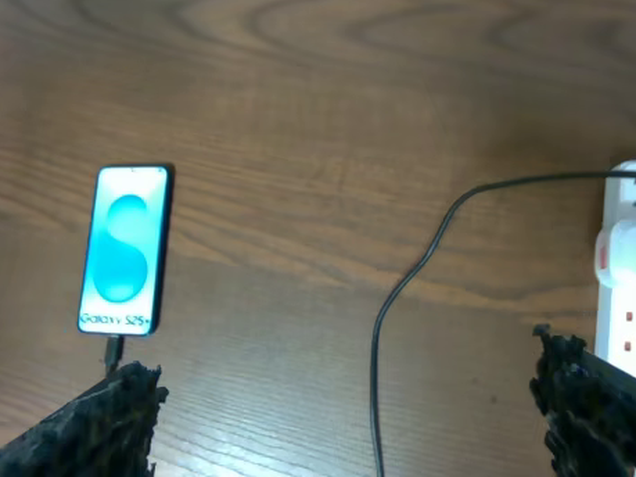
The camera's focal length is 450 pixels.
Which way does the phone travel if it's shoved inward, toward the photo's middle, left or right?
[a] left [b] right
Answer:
b
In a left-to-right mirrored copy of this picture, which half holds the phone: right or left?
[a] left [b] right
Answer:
b
